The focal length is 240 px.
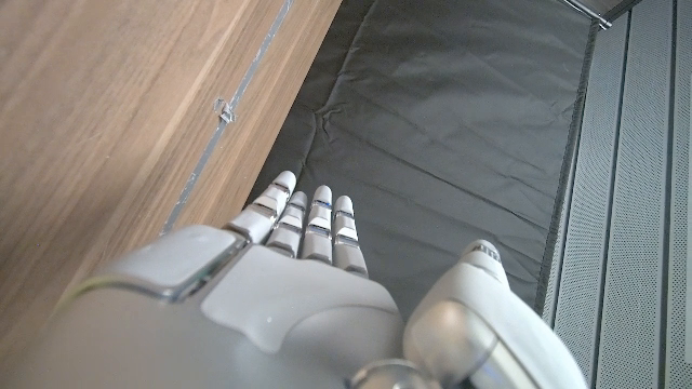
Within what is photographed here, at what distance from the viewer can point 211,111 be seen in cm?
25.9

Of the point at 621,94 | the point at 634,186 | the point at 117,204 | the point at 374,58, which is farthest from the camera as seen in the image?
the point at 621,94

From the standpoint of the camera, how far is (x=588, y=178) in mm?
1397

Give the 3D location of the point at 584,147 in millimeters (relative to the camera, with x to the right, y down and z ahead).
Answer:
(1465, -321, 1503)

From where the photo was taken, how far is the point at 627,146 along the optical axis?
130.1 centimetres

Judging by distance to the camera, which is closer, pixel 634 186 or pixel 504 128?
pixel 504 128

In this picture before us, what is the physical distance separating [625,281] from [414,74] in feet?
4.403

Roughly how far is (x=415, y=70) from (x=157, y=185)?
2.247 ft

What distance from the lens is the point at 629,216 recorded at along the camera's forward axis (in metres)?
1.181

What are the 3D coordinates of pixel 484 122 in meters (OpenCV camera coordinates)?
(0.409, -0.225, 0.729)

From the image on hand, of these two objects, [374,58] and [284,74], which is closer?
[284,74]

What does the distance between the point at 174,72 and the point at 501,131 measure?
0.824 metres

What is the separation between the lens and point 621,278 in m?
1.121

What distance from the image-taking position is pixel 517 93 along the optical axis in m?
0.773

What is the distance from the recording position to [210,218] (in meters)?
0.376

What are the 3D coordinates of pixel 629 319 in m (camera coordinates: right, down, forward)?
(1.218, 0.469, 1.048)

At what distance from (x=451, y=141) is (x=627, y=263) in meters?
1.170

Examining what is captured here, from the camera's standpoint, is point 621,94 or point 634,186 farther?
point 621,94

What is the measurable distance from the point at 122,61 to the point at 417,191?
597 millimetres

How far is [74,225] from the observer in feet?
0.513

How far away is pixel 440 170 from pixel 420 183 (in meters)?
0.076

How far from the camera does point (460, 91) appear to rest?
2.363 feet

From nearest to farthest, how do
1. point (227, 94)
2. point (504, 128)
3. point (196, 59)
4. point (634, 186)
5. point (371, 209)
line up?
point (196, 59) → point (227, 94) → point (371, 209) → point (504, 128) → point (634, 186)
